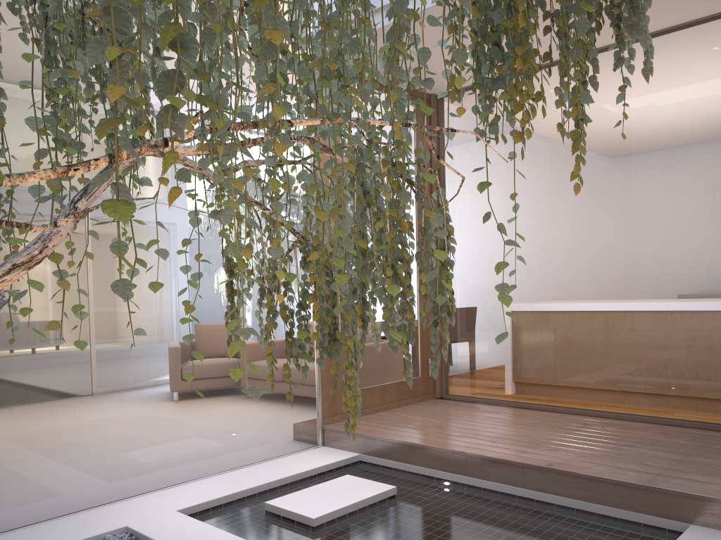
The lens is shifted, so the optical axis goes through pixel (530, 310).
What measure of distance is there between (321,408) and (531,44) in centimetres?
331

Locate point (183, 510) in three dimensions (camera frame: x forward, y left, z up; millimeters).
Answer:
(2889, 1659, -981)

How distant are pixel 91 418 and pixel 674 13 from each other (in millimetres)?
3765

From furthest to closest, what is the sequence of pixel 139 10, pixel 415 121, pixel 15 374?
pixel 15 374, pixel 415 121, pixel 139 10

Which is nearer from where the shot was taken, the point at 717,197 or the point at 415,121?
the point at 415,121

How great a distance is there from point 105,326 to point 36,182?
2.39 feet

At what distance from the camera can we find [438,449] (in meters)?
3.35

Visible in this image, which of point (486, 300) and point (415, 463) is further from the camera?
point (486, 300)

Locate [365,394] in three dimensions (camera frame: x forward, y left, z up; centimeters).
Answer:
(426, 115, -61)

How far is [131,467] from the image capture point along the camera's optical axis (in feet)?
10.0

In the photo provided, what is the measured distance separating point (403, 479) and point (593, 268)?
5.92 feet

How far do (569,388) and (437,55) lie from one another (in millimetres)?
2458

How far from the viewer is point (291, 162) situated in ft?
5.08

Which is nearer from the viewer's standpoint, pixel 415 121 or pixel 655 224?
pixel 415 121

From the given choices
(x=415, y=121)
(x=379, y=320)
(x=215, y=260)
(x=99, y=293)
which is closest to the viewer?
(x=415, y=121)

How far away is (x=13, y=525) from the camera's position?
2.67 metres

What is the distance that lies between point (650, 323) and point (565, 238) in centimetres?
87

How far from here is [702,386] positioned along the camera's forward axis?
3.62 meters

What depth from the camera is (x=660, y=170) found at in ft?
12.2

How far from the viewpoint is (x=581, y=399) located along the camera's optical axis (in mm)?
4116

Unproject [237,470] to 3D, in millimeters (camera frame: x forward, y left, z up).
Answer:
(3479, 1684, -946)

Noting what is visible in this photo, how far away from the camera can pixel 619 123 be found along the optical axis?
1.35 meters

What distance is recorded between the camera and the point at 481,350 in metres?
4.62
